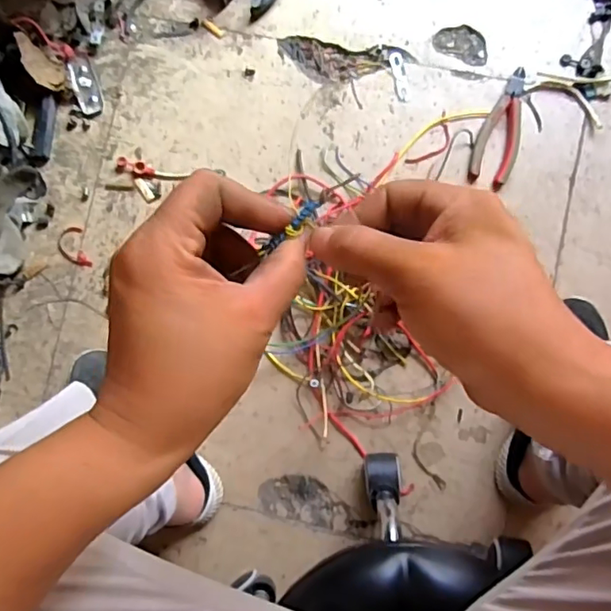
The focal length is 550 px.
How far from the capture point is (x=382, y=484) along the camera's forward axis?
0.631 meters

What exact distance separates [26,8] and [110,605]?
73.2cm

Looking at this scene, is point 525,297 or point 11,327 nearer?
point 525,297

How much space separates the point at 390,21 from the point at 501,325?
2.083ft

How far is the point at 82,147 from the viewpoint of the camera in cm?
72.2

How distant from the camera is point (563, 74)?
69.1 cm

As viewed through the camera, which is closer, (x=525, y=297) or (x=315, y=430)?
(x=525, y=297)

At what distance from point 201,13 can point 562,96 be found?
47.6 cm

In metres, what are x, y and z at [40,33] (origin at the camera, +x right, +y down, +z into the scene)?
(-0.347, -0.355, 0.713)

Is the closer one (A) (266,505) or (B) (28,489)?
(B) (28,489)

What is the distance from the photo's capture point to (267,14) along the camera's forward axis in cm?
71.8

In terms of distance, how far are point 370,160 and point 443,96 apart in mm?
123

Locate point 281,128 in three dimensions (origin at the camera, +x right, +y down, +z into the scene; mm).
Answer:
(-32, -229, 711)

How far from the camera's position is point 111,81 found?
72.4 centimetres

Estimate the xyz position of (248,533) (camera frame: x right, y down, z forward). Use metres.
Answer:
(-0.070, 0.282, 0.678)

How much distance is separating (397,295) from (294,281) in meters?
0.053

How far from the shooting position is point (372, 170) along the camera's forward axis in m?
0.697

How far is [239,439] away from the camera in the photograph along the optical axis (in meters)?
0.684

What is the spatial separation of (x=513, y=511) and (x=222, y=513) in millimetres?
349

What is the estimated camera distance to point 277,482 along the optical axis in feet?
2.240

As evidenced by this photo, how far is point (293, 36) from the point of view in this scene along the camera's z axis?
2.354 ft
